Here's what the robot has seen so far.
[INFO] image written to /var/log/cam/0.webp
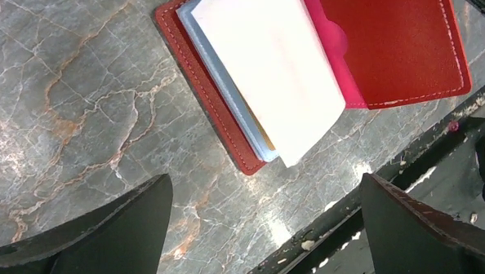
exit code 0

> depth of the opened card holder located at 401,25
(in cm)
approx. 17.4 centimeters
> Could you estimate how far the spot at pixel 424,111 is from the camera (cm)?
approx. 26.9 centimeters
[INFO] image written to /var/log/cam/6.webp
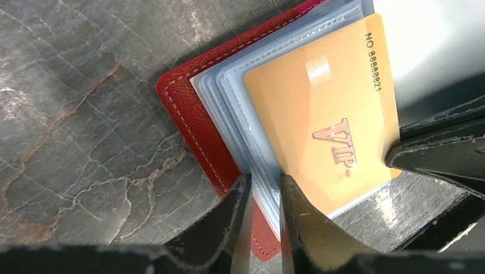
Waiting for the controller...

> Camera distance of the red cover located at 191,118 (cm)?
approx. 13.1 centimeters
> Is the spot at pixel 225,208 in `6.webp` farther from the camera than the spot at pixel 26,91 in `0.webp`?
no
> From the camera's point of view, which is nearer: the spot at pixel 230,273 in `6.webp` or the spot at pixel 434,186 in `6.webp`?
the spot at pixel 230,273 in `6.webp`
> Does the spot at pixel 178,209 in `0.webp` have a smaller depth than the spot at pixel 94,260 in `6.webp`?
no
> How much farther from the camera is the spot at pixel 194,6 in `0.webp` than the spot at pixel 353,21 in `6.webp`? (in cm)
5.5 centimeters
